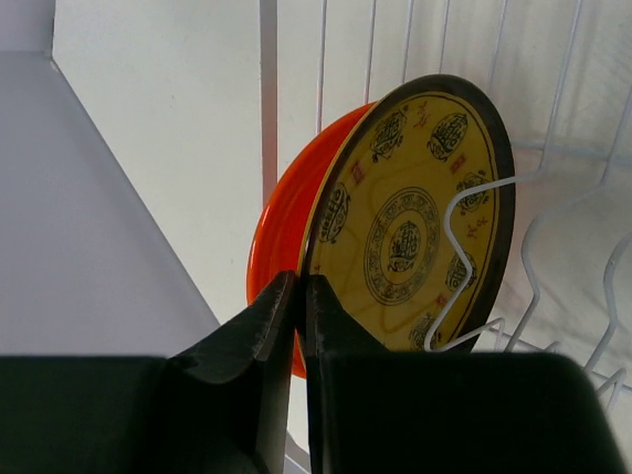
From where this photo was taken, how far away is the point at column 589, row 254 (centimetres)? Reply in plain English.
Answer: The distance between the lens and the point at column 589, row 254 is 22.2 cm.
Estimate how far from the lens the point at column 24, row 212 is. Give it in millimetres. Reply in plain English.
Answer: Seen from the camera, the point at column 24, row 212 lies at a depth of 508 mm.
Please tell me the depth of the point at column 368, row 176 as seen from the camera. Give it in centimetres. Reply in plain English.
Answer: The camera is separated from the point at column 368, row 176 by 15.2 cm.
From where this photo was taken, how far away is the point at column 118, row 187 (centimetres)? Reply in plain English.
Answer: The camera sees the point at column 118, row 187 at a depth of 59.0 cm.
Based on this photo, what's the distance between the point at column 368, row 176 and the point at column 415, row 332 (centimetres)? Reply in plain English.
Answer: The distance separating the point at column 368, row 176 and the point at column 415, row 332 is roughly 7.9 cm.
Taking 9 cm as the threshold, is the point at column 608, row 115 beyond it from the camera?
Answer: yes
